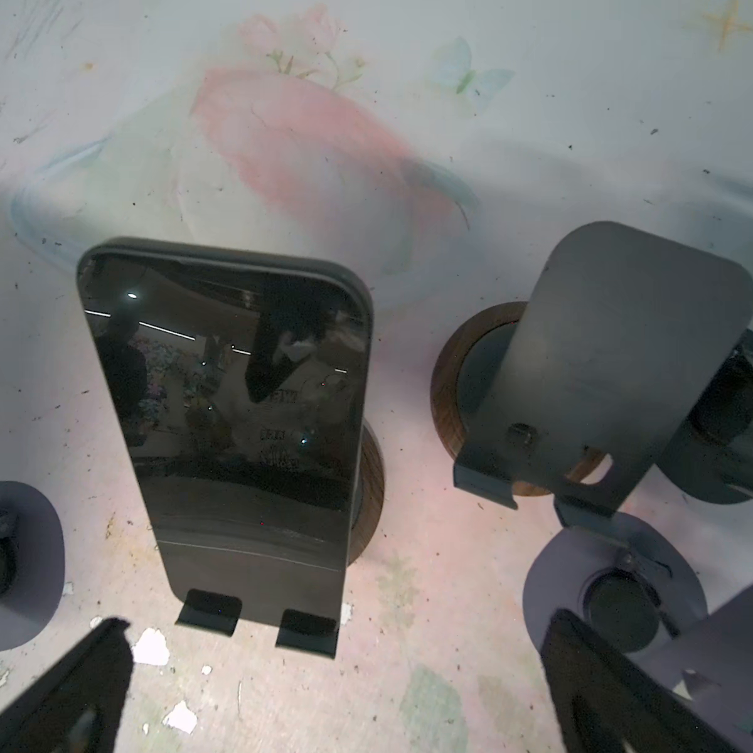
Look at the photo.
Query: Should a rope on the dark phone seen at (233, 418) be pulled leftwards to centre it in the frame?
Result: no
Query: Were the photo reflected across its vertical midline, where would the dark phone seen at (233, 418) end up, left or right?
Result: right
